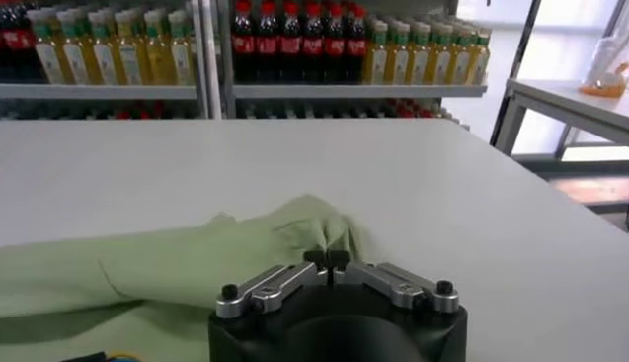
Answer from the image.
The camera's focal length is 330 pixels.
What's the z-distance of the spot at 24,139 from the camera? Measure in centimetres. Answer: 44.8 centimetres.
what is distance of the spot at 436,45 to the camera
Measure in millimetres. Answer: 1081 millimetres.
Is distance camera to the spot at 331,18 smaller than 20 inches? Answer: No.
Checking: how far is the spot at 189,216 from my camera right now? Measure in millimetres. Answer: 314 millimetres.
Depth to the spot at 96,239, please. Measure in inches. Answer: 10.7 inches.
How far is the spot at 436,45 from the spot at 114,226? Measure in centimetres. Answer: 109.7 centimetres.
